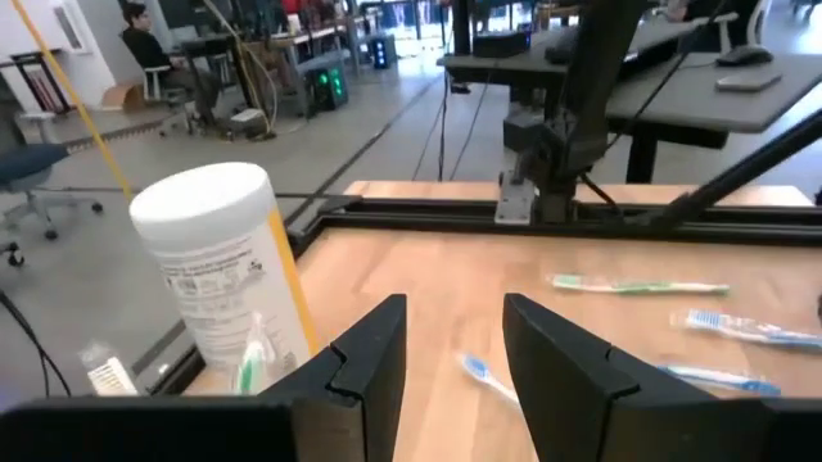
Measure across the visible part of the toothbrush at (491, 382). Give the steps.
Real size ≈ 6.4 cm
Edge pixels: (462, 354), (510, 400)
Size in pixels = √((510 − 462)² + (400 − 354)²) = 66 px
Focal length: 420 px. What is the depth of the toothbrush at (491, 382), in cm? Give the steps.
Distance from the camera = focal length × real size / size in pixels = 420 × 6.4 / 66 = 40.7 cm
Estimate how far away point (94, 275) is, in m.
2.350
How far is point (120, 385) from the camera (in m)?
0.239
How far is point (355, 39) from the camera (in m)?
4.950
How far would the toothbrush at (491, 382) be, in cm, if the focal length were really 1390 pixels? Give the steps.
Distance from the camera = focal length × real size / size in pixels = 1390 × 6.4 / 66 = 134.8 cm
